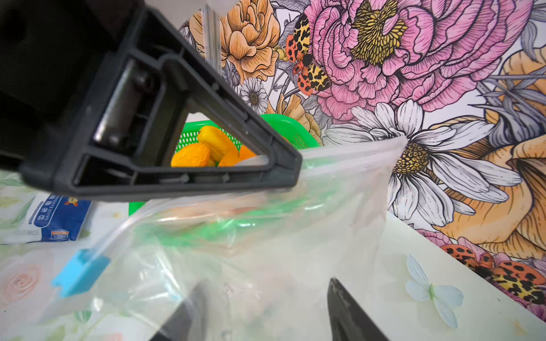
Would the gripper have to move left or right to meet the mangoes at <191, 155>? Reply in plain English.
To grasp the mangoes at <191, 155>, the jaws have to slide left.
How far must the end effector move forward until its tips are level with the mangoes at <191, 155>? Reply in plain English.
Along the tool axis, the mangoes at <191, 155> sits beyond the tool tip by 28.3 centimeters.
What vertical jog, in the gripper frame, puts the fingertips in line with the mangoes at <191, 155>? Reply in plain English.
The up/down move of the end effector in its own frame that lines it up with the mangoes at <191, 155> is 3.9 centimeters down.
